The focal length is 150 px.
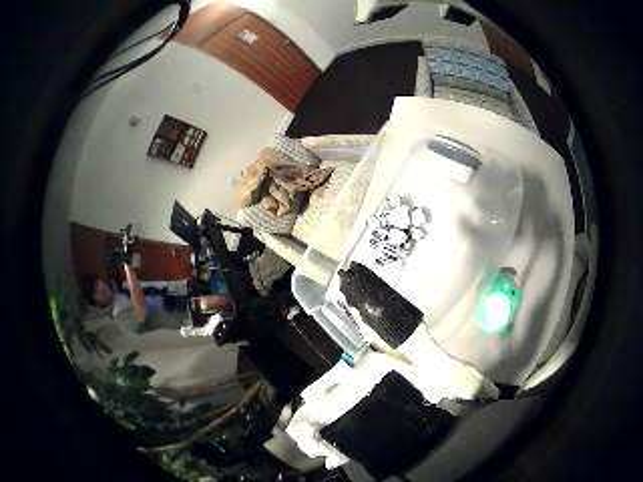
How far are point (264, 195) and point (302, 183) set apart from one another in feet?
0.795

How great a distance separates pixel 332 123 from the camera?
1700 mm

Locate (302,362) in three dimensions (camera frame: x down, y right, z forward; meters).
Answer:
(1.270, -0.164, 1.257)

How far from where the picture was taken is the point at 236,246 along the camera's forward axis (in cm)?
245.5

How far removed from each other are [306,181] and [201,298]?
85.0 cm

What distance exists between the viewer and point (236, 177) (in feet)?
6.691

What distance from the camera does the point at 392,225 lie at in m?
0.327

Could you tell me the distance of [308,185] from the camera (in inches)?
35.71

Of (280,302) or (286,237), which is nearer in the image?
(280,302)

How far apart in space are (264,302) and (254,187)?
61.3 cm

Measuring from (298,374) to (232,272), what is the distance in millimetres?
1154

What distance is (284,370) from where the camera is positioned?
1065 mm

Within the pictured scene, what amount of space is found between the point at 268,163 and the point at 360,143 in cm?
52.7

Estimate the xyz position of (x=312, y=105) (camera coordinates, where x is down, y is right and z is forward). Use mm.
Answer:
(-2203, -102, 2016)

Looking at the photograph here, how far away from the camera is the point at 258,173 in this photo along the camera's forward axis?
0.780 meters

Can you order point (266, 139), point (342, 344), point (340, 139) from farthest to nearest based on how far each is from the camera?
1. point (266, 139)
2. point (340, 139)
3. point (342, 344)

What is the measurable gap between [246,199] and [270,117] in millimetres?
2149

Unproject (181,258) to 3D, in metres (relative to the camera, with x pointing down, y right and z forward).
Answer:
(0.290, -1.922, 1.659)

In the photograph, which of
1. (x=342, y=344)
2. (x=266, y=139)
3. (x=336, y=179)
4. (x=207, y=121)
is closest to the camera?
(x=342, y=344)

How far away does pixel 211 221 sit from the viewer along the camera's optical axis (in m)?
1.049

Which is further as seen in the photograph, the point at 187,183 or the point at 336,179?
the point at 187,183

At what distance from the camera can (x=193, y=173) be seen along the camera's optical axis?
5.138ft

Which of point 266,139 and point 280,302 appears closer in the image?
point 280,302
